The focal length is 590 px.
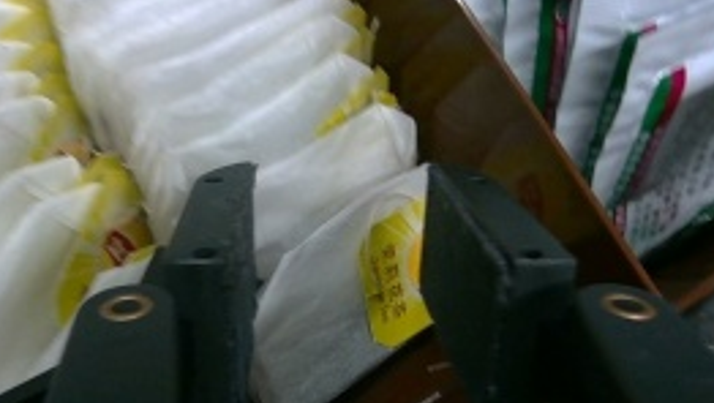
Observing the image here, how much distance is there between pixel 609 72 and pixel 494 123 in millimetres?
23

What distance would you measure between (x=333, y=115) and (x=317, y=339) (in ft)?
0.142

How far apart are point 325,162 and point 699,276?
0.072m

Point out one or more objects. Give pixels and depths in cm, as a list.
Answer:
- yellow tag (393, 279): 11.6 cm

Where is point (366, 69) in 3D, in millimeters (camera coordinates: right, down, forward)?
(2, -28, 126)

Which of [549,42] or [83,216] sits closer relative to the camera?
[83,216]

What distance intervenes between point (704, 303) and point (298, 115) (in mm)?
87

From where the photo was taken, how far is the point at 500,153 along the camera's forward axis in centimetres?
11.8

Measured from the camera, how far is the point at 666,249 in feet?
0.421

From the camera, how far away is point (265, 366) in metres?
0.102

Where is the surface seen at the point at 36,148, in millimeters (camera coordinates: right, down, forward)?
(-56, -9, 99)

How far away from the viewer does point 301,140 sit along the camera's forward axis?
0.366 feet

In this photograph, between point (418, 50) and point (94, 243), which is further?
point (418, 50)

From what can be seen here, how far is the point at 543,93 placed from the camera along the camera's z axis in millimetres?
125

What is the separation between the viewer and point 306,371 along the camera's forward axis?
10.7cm

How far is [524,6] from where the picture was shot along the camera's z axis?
119 mm

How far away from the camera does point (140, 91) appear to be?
0.329ft
